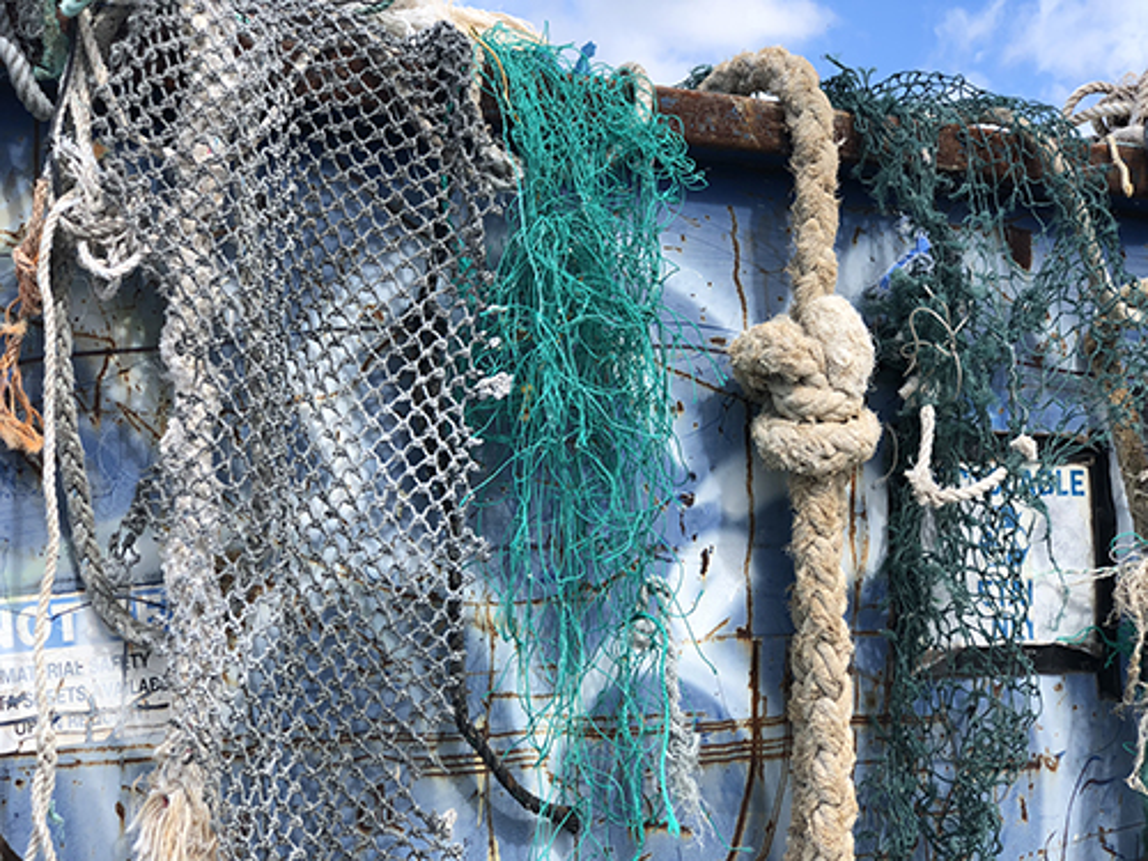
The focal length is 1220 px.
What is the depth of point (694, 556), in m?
1.662
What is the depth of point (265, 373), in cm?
140.0
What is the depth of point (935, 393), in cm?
169.7
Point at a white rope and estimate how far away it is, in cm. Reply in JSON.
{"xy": [965, 490], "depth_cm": 163.2}
